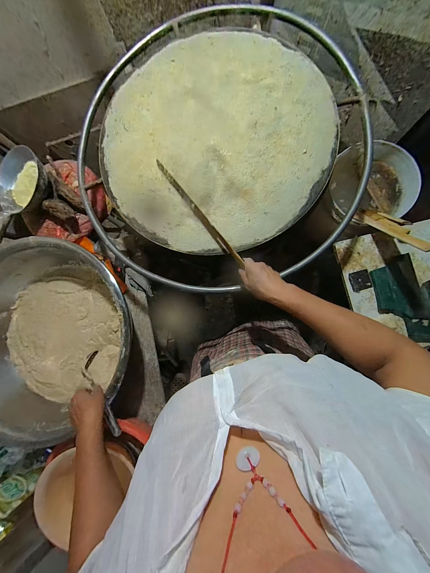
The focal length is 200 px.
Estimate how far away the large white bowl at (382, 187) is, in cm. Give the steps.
Opposite edges: (330, 180), (421, 180)
Actual span ≈ 31.6 cm
Apparent span = 421 - 330 = 91 px
Depth = focal length · actual span / apparent span = 200 · 31.6 / 91 = 69.5 cm
